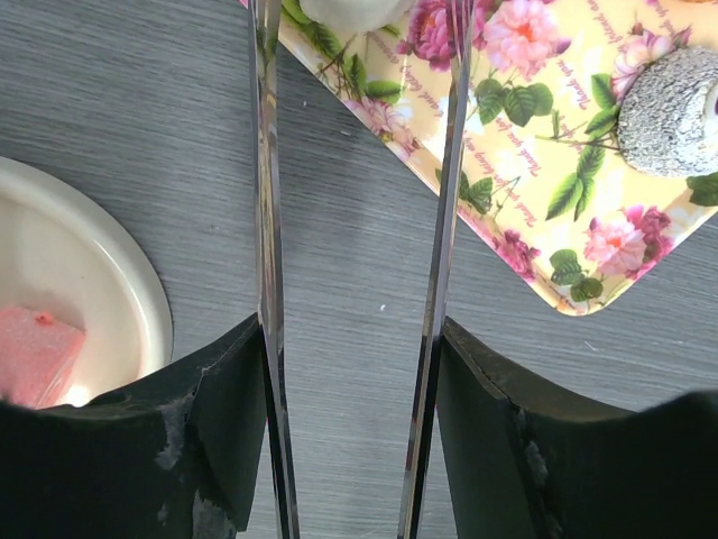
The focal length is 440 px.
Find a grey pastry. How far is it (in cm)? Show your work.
Location: (670, 111)
Edges: (667, 54), (667, 176)
Size in the image = 176 − 54 = 122 px
Real size ≈ 5.3 cm
Depth = focal length × real size ÷ size in the image = 440 × 5.3 ÷ 122 = 19.1 cm
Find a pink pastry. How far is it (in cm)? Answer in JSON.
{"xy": [38, 354], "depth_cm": 18.9}
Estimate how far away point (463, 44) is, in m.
0.18
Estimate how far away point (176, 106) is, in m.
0.18
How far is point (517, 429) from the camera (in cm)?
6.7
